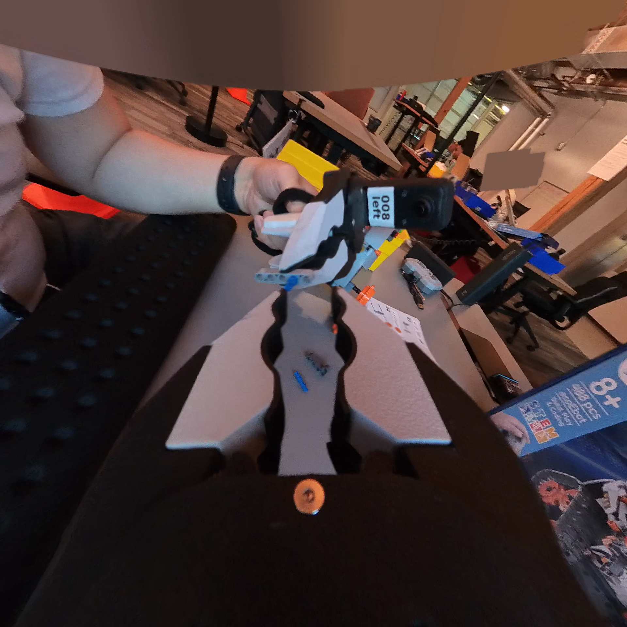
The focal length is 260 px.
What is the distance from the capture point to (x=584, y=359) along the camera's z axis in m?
3.599

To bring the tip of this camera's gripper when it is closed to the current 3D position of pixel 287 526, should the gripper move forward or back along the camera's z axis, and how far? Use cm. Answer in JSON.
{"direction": "back", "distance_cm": 10.7}

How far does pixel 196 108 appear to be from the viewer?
290.2cm

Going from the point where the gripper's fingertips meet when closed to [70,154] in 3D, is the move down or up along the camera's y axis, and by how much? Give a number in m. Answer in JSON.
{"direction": "up", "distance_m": 0.170}

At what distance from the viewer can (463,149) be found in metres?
2.993

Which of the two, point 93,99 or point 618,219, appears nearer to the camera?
point 93,99

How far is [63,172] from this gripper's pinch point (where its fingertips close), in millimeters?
377

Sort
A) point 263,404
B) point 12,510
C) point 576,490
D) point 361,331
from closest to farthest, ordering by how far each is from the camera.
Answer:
point 263,404 < point 361,331 < point 12,510 < point 576,490

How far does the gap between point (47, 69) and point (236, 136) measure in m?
3.268

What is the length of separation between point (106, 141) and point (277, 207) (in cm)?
26.2

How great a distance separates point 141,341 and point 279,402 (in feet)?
0.646

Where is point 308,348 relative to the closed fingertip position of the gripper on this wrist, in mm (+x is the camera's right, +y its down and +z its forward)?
(-5, 58, 182)

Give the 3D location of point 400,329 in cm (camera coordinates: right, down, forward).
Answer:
(15.5, 2.8, 46.9)

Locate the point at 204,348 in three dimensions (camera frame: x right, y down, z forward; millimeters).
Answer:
(-39, 12, 94)

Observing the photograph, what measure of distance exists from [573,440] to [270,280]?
36.6cm

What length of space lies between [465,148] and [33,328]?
3.871 m

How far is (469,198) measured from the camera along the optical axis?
254.3 centimetres

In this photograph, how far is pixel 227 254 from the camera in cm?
38.4

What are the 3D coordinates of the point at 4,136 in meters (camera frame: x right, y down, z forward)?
(-0.258, -0.147, 0.219)

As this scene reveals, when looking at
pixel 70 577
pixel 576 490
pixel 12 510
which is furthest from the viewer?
pixel 576 490

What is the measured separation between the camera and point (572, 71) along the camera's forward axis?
4.346m

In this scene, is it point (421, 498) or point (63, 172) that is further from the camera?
point (63, 172)

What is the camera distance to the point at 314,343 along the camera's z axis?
34.7 centimetres

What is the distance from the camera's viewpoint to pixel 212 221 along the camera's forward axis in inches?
15.13

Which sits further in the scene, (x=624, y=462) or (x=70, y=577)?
(x=624, y=462)

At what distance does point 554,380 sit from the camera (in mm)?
322

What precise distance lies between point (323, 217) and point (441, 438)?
6.40 inches
